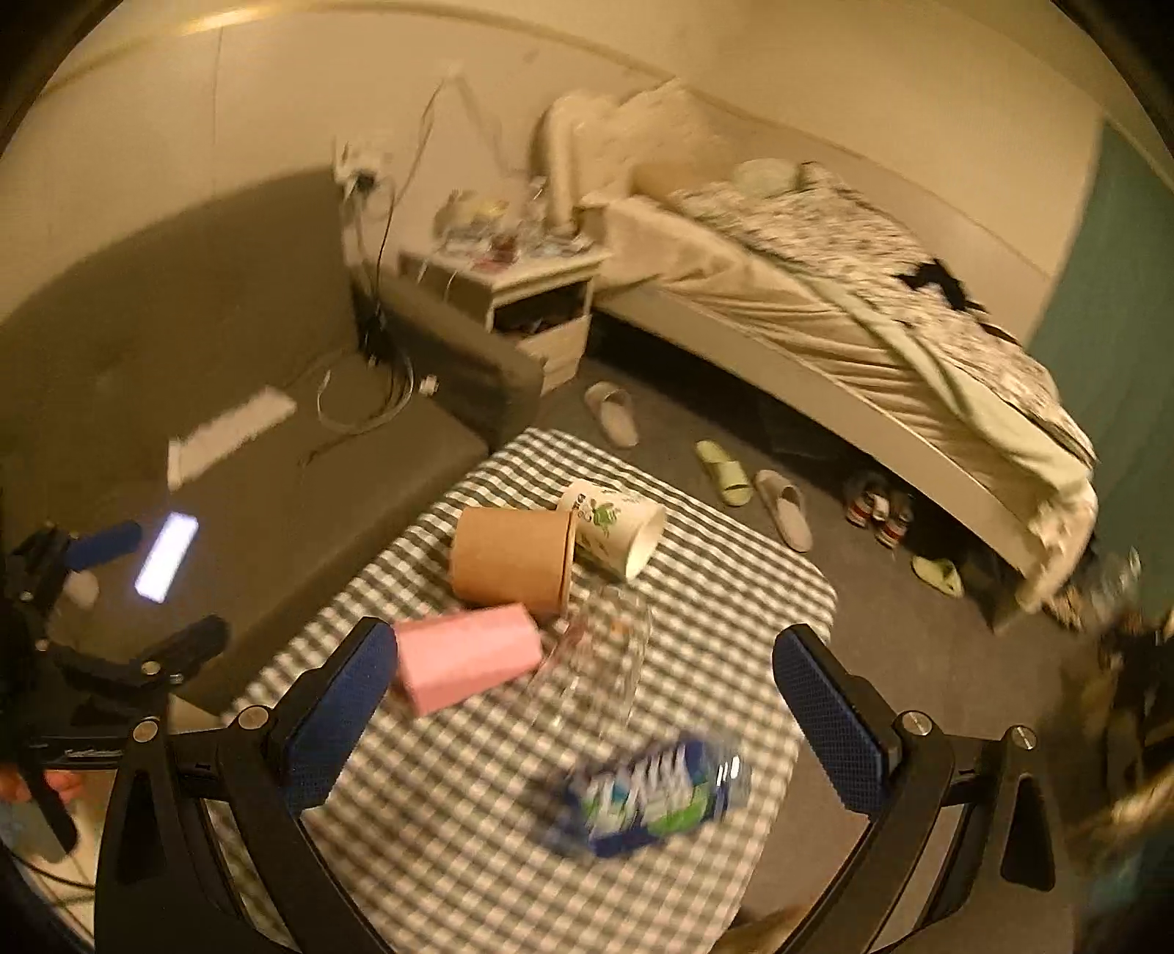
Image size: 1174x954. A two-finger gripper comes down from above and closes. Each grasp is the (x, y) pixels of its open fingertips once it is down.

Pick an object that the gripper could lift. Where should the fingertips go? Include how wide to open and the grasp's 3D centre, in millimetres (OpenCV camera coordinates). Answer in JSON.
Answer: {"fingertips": [[637, 738], [680, 848]], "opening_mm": 85, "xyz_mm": [46, 193, 241]}

